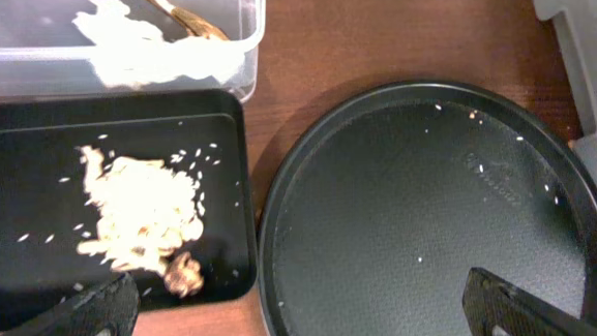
camera to the shallow black tray located at (15, 179) distance pls
No need to be exact. It's 311 millimeters away.
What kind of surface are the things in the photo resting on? They are resting on a reddish-brown surface that looks like wood.
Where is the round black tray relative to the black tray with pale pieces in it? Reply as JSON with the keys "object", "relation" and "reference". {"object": "round black tray", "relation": "to the right of", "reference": "black tray with pale pieces in it"}
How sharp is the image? The image is somewhat soft and grainy, with little fine detail.
Between the spot located at (149, 54) and point (440, 275), how much farther out is the latter? No need to be exact. 85 millimeters.
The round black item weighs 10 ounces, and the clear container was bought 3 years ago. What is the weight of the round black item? 10 ounces
